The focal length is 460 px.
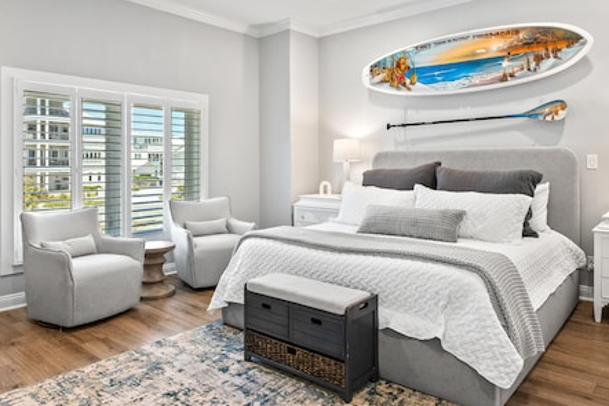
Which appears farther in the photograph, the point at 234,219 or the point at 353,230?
the point at 234,219

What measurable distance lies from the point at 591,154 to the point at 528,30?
119 cm

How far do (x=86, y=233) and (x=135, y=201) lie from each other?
2.31ft

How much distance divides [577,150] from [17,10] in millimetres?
4706

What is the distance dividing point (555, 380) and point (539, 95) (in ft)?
8.06

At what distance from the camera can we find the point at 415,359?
2.34 metres

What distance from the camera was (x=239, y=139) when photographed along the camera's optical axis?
548cm

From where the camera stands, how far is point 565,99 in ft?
11.9

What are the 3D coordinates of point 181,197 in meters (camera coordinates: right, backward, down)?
(-1.28, -5.04, -0.07)

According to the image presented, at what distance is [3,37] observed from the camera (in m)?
3.84

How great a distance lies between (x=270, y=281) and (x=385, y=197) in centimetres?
151

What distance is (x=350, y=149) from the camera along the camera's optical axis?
4929 millimetres

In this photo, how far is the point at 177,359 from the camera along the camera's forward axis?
2.91 m

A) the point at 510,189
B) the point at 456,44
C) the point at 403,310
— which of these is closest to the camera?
the point at 403,310

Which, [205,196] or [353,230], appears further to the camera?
[205,196]

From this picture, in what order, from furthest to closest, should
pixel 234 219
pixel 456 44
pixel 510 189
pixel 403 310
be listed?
pixel 234 219 → pixel 456 44 → pixel 510 189 → pixel 403 310

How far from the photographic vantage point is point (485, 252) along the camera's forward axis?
2.49 meters

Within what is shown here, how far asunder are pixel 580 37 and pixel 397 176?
1.89m

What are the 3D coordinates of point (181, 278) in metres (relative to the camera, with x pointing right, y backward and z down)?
(-1.17, -4.64, 0.72)

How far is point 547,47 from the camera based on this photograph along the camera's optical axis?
363cm

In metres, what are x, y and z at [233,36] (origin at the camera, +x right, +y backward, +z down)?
(-0.81, -5.36, -1.94)

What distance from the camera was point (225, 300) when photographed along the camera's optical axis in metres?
3.26
